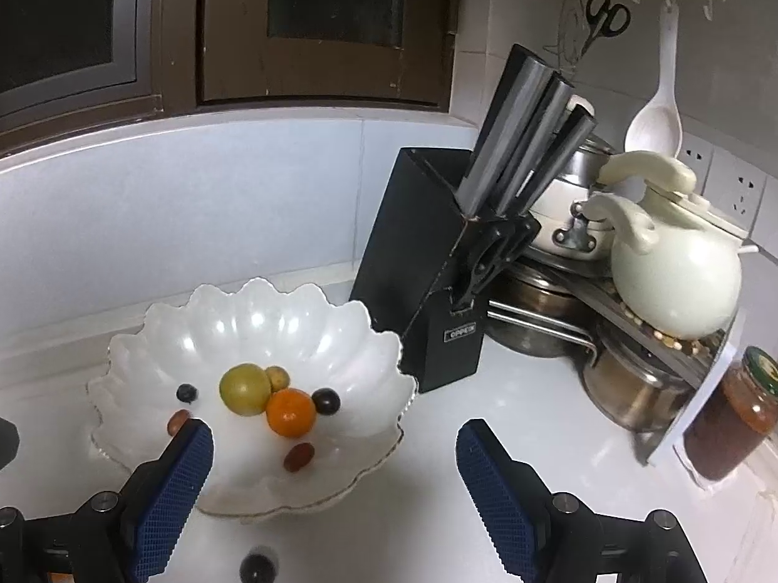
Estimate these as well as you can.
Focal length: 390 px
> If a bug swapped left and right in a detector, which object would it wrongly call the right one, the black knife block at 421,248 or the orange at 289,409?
the orange
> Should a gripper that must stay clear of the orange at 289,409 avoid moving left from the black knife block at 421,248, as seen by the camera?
yes
